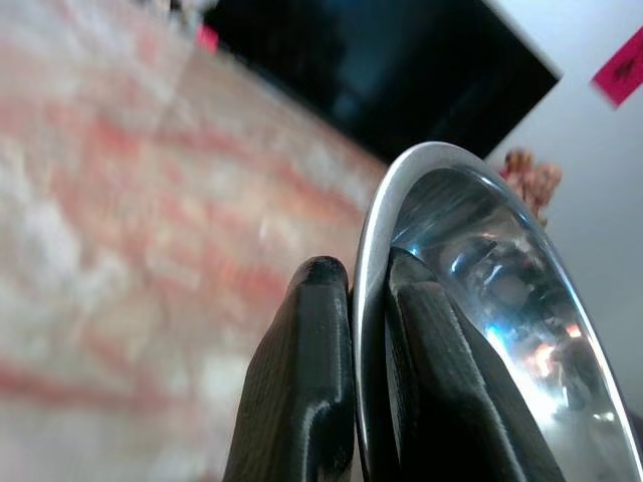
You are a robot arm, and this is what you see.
Compute the norm of the vector from the bowl located at column 481, row 301 to the point at column 173, row 282. Reply in plain English.
Looks like 178 millimeters.

Is the bowl located at column 481, row 301 more in the foreground than the point at column 173, row 282? Answer yes or no.
Yes

What depth would a depth sensor at the camera report for the point at column 589, row 456? Reply in plain English.
It's 170 millimeters away.

Check which of the point at column 42, row 284 and the point at column 120, row 250 is farther from the camera. Reply in plain English.
Farther: the point at column 120, row 250

Which has more distance from the camera: the point at column 596, row 335 or the point at column 362, row 439? Reply in plain English.
The point at column 596, row 335 lies farther out.

In the actual world, the point at column 120, row 250 is how far from the point at column 589, row 456? Reply in plain English.
Somewhere around 260 millimeters.

I'd like the distance from the camera to the point at column 221, row 408. Reply in plain English.
Depth: 205 millimeters.

